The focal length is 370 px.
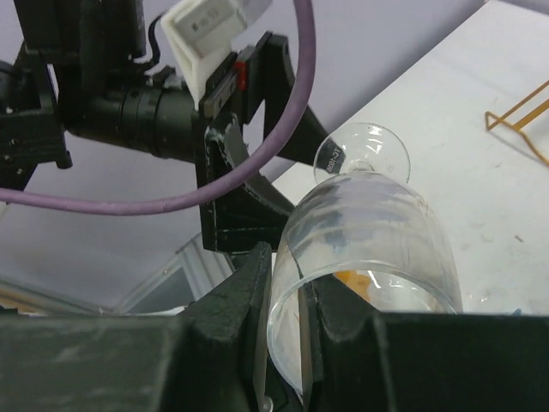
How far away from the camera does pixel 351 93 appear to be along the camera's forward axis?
74.5cm

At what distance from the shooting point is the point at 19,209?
1.950 feet

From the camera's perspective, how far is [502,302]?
1.523ft

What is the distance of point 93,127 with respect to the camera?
10.13 inches

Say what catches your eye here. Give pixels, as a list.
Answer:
- clear wine glass (369, 233)

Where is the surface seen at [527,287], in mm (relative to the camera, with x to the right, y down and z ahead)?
(325, 105, 457)

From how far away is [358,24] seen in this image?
65.4 centimetres

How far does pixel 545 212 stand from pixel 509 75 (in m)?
0.271

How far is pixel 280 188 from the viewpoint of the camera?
0.755 metres

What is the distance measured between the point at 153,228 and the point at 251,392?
2.328 ft

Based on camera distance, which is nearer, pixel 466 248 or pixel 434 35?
pixel 466 248

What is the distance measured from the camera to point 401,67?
2.489 ft

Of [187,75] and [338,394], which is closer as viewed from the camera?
[338,394]

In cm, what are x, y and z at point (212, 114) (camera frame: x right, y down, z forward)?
(-3.6, -5.3, 21.8)

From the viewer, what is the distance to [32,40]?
0.226 m

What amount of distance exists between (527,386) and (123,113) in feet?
0.852

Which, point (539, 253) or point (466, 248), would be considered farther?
point (466, 248)

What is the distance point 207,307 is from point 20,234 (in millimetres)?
671
